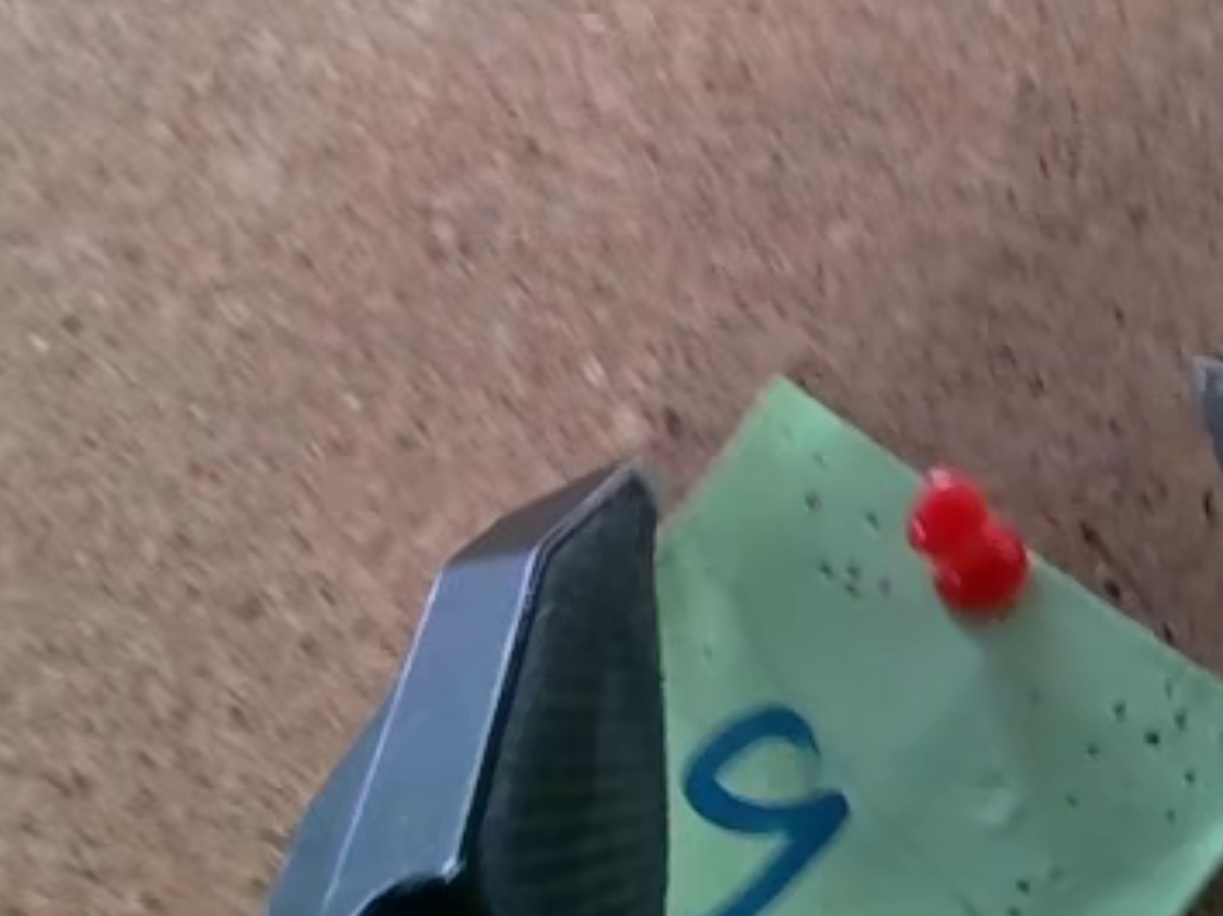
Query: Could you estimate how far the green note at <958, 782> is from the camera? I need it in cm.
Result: Estimated at 11.5 centimeters.
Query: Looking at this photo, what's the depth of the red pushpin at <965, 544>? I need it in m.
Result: It's about 0.114 meters away.
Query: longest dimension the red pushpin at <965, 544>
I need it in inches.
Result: Approximately 0.5 inches.
